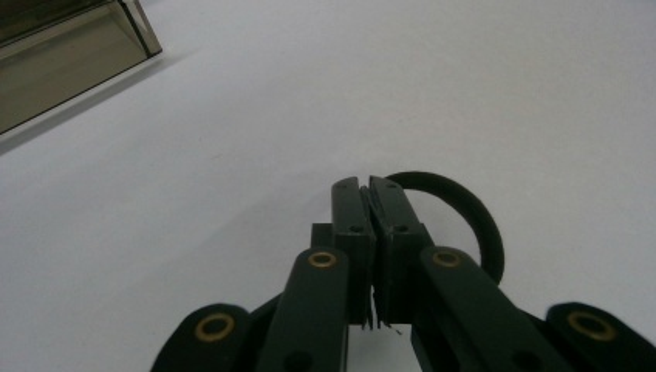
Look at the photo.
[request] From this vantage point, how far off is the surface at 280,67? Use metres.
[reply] Roughly 0.170 m.
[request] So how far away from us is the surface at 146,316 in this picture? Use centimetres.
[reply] Roughly 11.6 cm.
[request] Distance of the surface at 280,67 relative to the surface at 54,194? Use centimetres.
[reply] Roughly 11.2 cm.
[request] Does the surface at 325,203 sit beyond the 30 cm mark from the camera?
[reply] No.
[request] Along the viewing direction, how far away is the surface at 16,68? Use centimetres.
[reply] Roughly 15.6 cm.
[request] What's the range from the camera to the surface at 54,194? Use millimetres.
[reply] Roughly 133 mm.
